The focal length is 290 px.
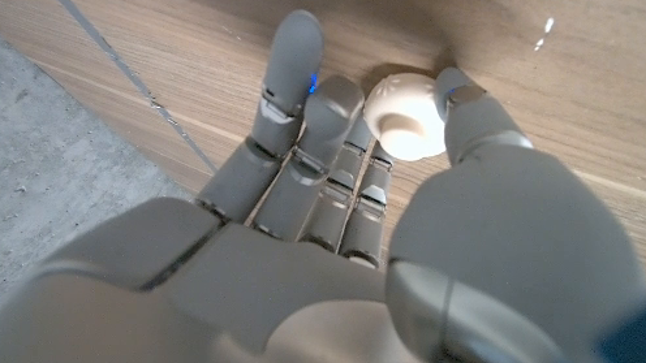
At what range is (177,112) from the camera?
0.321 meters

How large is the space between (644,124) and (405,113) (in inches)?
3.73

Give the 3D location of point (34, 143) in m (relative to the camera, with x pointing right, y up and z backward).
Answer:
(-0.410, 0.050, -0.439)

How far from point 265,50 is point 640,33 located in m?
0.166

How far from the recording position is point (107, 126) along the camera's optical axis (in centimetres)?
52.3

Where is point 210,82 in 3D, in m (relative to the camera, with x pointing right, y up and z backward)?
(-0.090, 0.074, -0.237)

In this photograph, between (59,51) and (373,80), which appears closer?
(373,80)

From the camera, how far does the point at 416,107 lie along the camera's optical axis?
0.126 m

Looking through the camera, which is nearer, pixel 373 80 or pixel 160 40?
pixel 373 80

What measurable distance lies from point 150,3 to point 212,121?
124 millimetres

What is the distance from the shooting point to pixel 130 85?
315mm

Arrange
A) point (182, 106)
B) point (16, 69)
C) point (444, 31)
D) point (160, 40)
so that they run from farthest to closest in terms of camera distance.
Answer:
point (16, 69), point (182, 106), point (160, 40), point (444, 31)

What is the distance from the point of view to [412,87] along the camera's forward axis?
0.126 m

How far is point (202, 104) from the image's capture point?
0.277 meters

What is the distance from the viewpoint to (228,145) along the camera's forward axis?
33.6cm

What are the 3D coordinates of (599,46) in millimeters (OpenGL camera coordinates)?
(97, 44, -95)

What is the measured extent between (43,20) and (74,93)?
188 millimetres

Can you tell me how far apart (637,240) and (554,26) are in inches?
6.14

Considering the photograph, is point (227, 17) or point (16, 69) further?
point (16, 69)

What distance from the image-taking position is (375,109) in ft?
0.447

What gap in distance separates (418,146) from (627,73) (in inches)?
3.02

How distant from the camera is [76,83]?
1.288 feet

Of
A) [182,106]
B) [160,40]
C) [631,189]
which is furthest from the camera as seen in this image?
[182,106]
